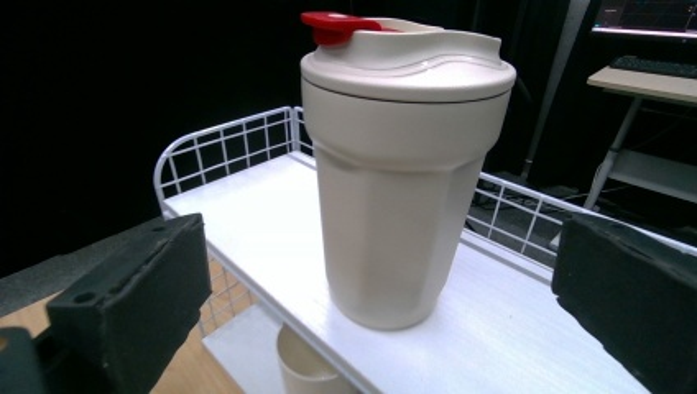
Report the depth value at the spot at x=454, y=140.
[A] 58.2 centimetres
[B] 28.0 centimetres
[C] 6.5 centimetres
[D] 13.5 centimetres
D
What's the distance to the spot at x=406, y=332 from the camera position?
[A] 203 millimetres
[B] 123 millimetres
A
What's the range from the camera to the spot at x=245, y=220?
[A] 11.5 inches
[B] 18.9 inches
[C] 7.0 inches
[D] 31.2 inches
A
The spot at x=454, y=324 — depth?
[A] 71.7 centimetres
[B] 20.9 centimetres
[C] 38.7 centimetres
B
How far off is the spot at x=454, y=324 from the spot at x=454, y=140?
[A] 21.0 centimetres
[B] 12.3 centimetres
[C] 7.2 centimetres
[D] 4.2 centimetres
B
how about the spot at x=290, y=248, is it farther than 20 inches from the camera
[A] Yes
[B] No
B
